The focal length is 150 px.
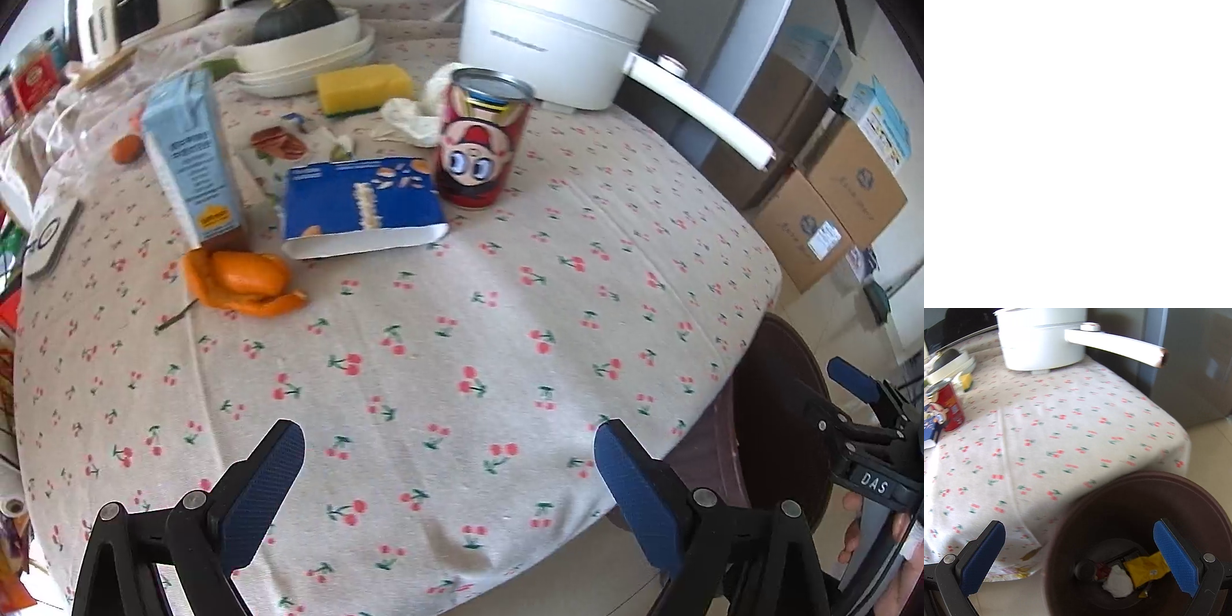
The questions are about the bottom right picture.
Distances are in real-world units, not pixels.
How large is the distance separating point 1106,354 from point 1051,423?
45.4cm

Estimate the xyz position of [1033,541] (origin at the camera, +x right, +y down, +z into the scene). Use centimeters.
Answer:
(-6.1, 10.8, 20.9)

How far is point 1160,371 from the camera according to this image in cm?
36.2

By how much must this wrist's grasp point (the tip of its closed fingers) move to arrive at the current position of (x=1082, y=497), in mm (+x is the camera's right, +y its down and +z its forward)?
(3, -1, 60)

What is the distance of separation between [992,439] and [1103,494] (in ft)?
0.565

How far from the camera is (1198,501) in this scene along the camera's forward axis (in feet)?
0.654

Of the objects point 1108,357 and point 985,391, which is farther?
point 1108,357

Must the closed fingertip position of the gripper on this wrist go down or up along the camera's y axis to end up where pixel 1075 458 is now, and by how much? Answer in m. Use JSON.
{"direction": "up", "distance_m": 0.044}

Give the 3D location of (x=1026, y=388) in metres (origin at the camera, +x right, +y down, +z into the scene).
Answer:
(-0.106, -0.153, 0.317)

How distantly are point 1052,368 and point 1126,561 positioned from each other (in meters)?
0.492

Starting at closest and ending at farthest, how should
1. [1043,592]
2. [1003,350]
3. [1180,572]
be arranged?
[1180,572]
[1043,592]
[1003,350]

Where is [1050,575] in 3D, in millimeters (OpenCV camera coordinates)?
(-29, 118, 148)

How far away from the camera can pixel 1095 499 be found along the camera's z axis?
19.7cm

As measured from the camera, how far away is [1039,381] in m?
0.334

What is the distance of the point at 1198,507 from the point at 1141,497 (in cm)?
9.4

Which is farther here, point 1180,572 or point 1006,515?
point 1006,515

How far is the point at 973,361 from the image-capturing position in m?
0.377

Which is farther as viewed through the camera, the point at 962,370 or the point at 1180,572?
the point at 962,370

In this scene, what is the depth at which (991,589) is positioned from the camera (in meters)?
0.330

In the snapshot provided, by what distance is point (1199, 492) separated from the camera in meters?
0.196

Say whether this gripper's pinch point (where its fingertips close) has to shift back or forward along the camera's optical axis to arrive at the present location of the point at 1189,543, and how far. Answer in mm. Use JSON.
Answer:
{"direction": "back", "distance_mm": 58}

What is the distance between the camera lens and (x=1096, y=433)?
0.224m

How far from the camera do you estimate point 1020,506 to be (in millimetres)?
161

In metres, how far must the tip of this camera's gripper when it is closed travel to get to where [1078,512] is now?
0.063

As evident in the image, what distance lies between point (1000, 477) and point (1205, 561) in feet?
0.652

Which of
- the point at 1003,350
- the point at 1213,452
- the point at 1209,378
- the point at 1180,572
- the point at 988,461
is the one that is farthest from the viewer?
the point at 1213,452

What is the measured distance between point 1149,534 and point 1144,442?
0.224m
